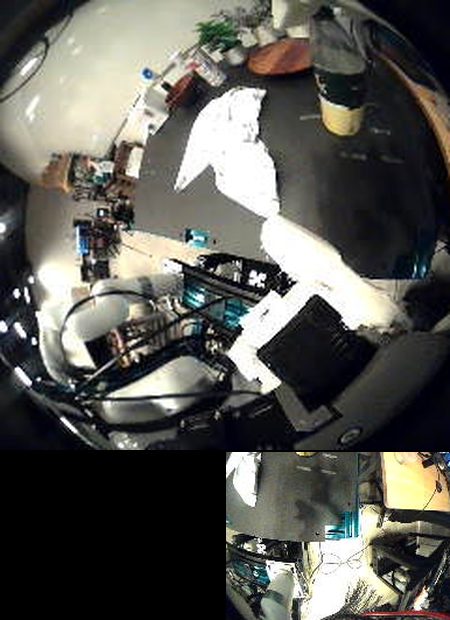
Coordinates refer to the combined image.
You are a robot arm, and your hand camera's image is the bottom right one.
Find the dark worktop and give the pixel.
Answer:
[314, 494]

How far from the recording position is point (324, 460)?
8.51 inches

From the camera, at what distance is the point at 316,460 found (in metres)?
0.213

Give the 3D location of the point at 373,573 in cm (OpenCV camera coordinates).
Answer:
(53.9, 65.6, 136.2)

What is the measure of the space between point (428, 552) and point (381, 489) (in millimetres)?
1728

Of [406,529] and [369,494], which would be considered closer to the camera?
[369,494]

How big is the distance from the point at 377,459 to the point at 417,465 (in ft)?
1.021

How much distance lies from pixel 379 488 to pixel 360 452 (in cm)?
59.1

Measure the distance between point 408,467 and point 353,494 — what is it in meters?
0.415

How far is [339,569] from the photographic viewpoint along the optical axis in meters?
1.249

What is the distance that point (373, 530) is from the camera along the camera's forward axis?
1197 mm

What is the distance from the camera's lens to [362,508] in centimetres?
108.6

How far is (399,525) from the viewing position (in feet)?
4.232

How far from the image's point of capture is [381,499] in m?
1.048

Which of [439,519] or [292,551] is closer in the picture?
[439,519]

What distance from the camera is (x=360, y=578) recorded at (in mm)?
1331

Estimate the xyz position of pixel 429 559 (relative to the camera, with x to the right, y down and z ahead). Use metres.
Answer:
(0.661, 0.254, 0.444)

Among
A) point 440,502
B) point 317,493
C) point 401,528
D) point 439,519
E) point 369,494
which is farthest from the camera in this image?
point 401,528
